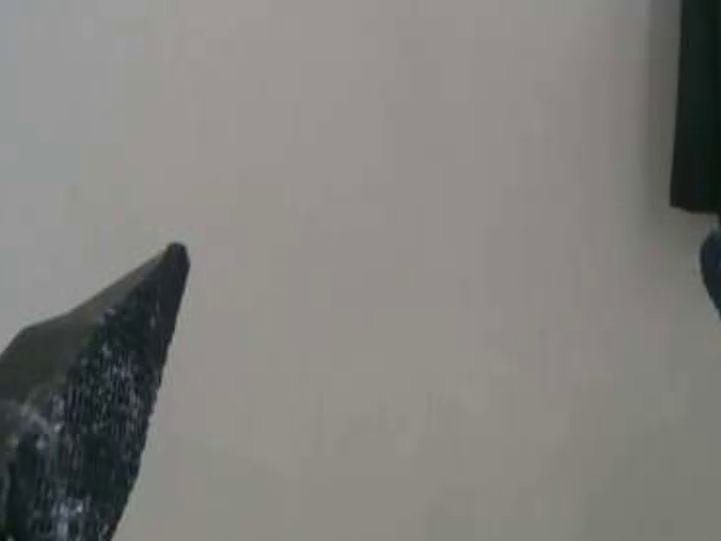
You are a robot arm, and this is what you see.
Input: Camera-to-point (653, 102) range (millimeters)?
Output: Around 488 mm.
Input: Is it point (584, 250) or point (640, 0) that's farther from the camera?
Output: Point (584, 250).
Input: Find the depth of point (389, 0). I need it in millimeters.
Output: Around 473 mm.
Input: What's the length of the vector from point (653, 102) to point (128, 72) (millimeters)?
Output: Around 420 mm.
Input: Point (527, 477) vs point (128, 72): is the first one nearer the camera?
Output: No.
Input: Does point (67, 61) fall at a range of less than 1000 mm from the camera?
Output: Yes.
